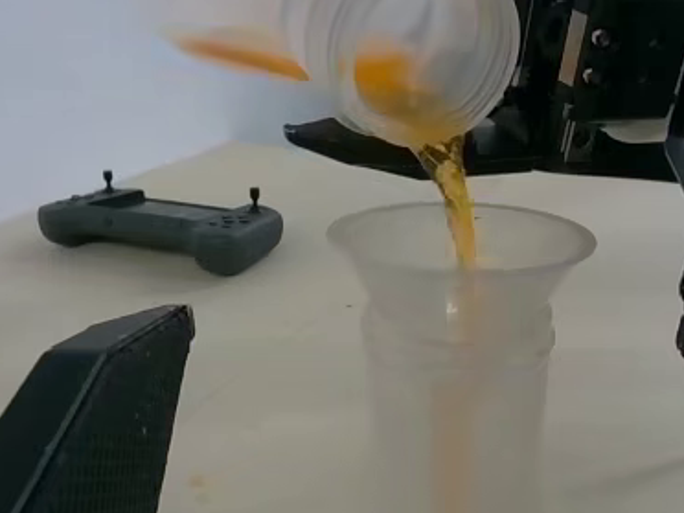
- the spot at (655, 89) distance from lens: 17.7 cm
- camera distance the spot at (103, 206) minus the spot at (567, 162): 41.8 cm
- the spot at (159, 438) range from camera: 8.7 cm
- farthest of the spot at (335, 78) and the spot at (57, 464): The spot at (335, 78)
